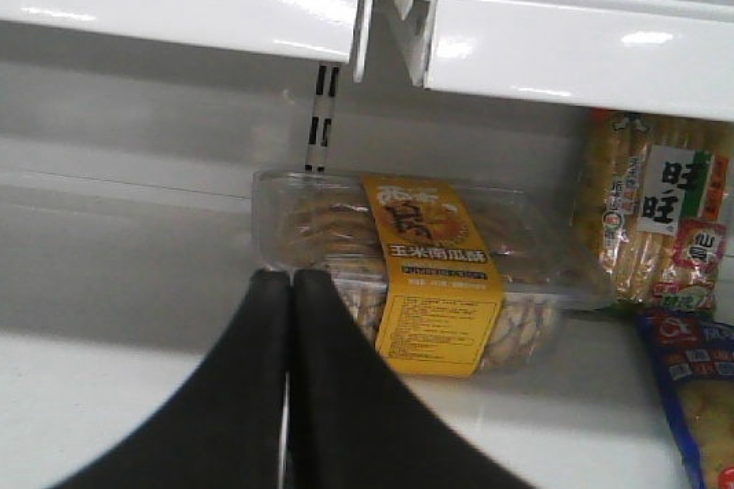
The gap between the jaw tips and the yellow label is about 0.328 m.
